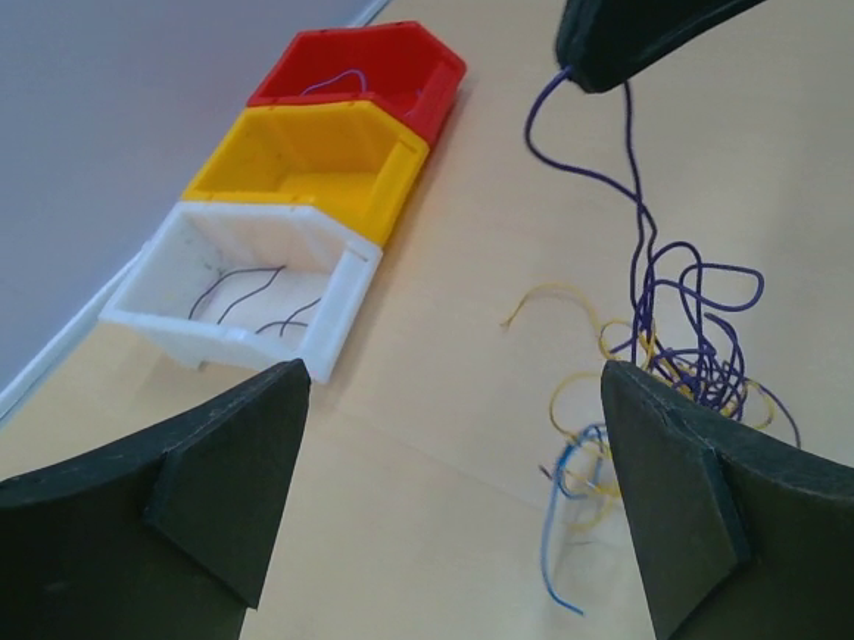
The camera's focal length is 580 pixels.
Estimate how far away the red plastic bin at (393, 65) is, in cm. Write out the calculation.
Actual size ≈ 18.3 cm
Opposite edges: (284, 53), (455, 91)
Size in the image = sqrt((455 - 284)^2 + (91 - 53)^2) = 175 px
Depth = focal length * actual size / size in the image = 580 * 18.3 / 175 = 60.7 cm
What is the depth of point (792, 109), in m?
0.48
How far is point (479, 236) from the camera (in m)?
0.49
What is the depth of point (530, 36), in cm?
63.7
